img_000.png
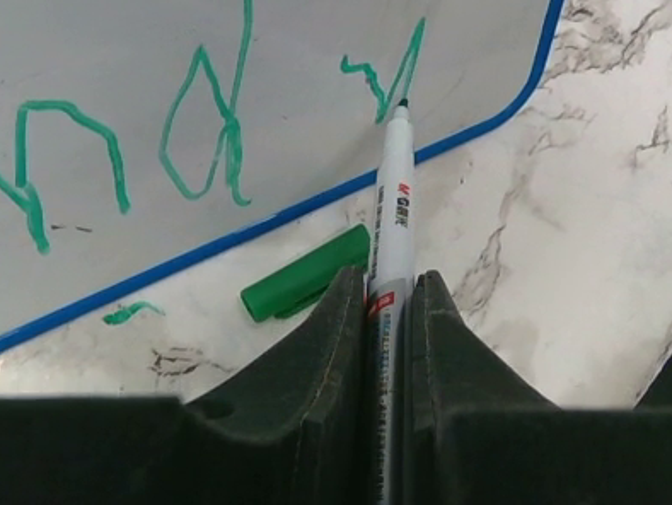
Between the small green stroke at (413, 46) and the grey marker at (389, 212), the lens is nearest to the grey marker.
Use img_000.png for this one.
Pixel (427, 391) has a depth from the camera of 83mm.
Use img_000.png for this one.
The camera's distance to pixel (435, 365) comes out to 92mm.
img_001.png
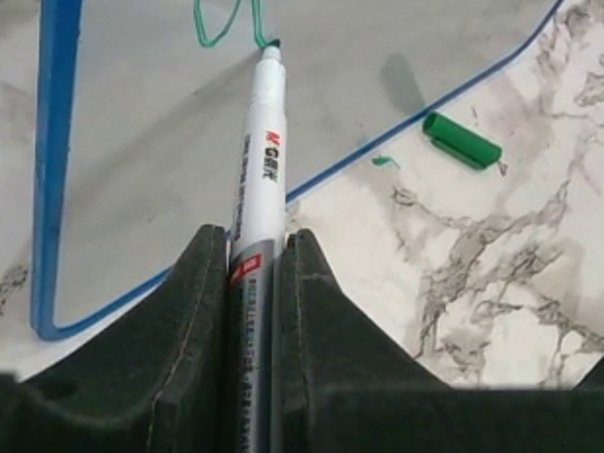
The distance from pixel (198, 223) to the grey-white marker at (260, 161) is 114mm.
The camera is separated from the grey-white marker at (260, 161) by 156mm.
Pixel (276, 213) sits 145mm from the camera.
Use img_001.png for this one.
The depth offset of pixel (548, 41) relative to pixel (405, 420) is 399mm.
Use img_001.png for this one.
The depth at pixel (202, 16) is 160mm.
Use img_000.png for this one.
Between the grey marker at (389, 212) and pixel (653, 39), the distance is 183mm.
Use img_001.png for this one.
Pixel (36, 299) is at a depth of 224mm.
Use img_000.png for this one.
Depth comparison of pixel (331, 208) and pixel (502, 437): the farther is pixel (331, 208).
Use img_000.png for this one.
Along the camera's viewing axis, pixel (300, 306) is 207mm out.
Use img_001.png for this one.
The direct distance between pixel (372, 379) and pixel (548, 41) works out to 397mm.
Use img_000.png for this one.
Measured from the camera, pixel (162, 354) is 198mm away.
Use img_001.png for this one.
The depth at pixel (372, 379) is 80mm.
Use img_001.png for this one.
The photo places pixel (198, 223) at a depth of 266mm.
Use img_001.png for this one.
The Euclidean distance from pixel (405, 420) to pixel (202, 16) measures 139mm.
